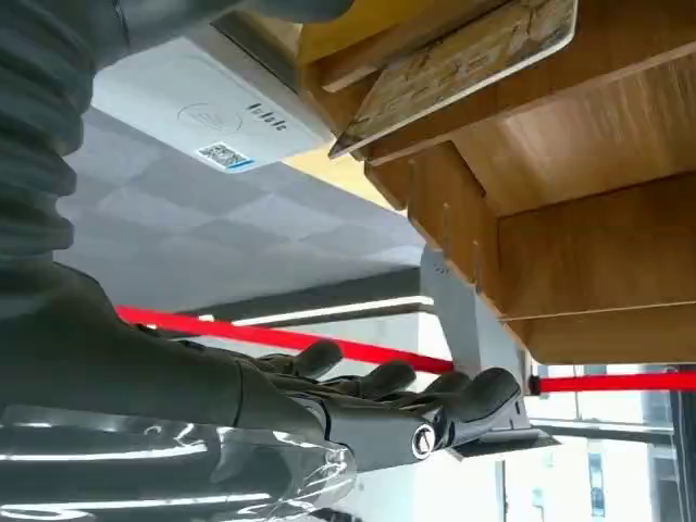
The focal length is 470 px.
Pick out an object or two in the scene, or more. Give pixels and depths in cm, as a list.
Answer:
- small code label [224,156]: 27.2 cm
- gold patterned card [462,60]: 9.4 cm
- wooden tray [625,218]: 18.4 cm

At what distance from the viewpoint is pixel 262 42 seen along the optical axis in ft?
0.683

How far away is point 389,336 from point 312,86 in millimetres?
3294

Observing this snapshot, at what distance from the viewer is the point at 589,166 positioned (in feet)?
0.608

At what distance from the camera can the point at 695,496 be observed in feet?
8.354

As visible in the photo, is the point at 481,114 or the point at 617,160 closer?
the point at 481,114

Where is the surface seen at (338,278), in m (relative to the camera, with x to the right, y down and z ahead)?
(-0.062, 0.142, 3.745)

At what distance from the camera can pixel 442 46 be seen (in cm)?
11.2

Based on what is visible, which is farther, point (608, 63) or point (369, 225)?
point (369, 225)

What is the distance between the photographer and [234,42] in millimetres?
199

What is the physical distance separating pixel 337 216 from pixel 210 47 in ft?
7.602

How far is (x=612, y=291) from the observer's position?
7.09 inches

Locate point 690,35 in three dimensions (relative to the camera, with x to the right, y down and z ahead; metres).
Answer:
(0.074, -0.049, 0.095)

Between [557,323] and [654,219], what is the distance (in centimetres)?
6.5

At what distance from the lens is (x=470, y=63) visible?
0.090 m

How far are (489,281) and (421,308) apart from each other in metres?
3.097

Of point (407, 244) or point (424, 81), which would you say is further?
point (407, 244)

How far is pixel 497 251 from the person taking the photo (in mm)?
220
